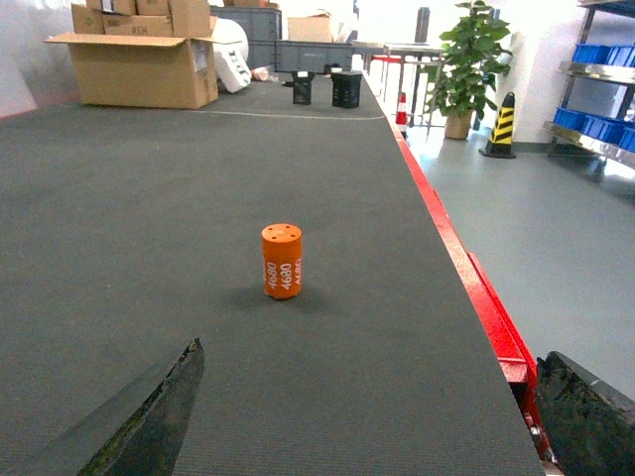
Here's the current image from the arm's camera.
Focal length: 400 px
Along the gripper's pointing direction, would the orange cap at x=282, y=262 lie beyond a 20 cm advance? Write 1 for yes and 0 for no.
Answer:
1
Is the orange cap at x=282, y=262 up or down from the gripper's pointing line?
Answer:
down
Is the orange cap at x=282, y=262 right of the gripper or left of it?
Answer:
left
